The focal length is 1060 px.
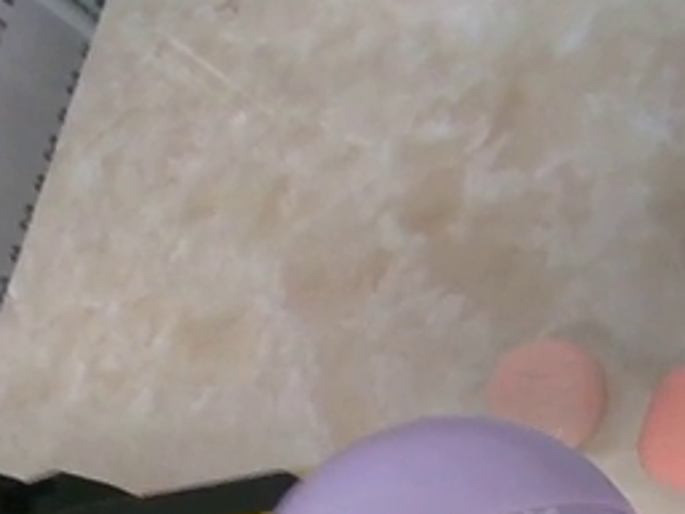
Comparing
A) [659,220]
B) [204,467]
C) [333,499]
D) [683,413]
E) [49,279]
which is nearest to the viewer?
[333,499]

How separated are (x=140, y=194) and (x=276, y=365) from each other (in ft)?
0.637

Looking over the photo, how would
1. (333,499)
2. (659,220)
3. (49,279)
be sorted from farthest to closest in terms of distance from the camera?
(49,279) > (659,220) > (333,499)

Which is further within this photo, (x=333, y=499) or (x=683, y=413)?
(x=683, y=413)

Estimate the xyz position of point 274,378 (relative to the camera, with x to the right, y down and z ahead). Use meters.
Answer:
(-0.034, 0.062, 0.527)

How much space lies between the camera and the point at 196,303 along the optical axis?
59.4cm

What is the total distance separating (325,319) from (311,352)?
0.017 metres

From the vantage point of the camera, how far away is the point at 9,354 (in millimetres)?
694

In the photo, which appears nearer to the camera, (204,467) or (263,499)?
(263,499)

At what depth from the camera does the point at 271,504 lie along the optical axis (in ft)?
0.467

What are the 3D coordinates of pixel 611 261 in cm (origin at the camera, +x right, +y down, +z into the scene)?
(11.1, 0.2, 43.4)

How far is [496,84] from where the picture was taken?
0.519 metres

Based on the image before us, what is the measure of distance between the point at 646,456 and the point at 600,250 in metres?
0.103

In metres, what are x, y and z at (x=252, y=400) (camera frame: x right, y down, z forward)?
(-0.045, 0.073, 0.531)

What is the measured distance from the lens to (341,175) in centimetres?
56.2

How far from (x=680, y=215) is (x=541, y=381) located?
0.088 meters

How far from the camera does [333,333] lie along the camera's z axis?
0.517 m

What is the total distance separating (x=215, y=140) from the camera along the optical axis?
2.126ft

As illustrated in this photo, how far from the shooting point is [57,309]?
682 mm

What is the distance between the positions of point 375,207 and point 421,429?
417 mm

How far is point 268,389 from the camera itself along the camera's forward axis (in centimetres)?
52.7

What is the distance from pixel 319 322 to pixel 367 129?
0.108 m

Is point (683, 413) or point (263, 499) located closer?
point (263, 499)
